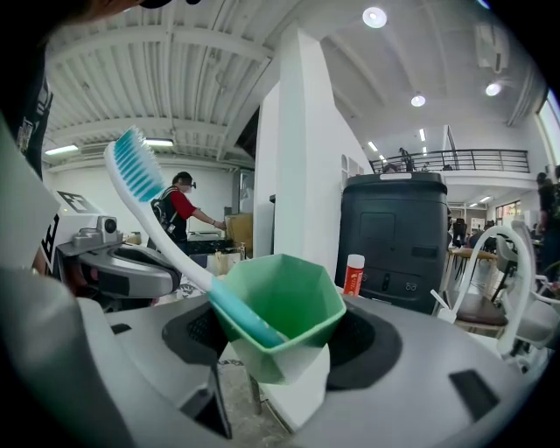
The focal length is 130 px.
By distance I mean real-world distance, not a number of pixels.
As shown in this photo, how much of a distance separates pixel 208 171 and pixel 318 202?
3.601 m

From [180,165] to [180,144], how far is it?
673 mm

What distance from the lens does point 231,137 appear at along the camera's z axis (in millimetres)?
2202

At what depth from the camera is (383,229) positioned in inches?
19.56

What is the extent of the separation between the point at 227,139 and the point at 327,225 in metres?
2.707

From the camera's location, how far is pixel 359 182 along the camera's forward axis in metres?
0.523

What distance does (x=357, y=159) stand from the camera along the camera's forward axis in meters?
2.295

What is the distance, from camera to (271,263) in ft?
0.347

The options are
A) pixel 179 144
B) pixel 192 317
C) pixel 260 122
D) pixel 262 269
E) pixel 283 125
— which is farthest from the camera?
pixel 179 144

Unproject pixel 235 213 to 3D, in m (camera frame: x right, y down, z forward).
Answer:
(-0.804, -0.202, 2.297)

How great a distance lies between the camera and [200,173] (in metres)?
3.043

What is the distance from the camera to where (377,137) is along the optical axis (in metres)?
4.279

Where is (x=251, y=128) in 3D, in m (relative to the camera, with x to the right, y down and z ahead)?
(-0.515, -1.709, 2.016)

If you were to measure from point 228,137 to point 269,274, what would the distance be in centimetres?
288.1

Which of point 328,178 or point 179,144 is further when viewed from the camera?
point 179,144

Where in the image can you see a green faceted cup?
(280, 318)

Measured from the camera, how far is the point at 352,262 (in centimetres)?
41.5

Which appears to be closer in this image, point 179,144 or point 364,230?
point 364,230
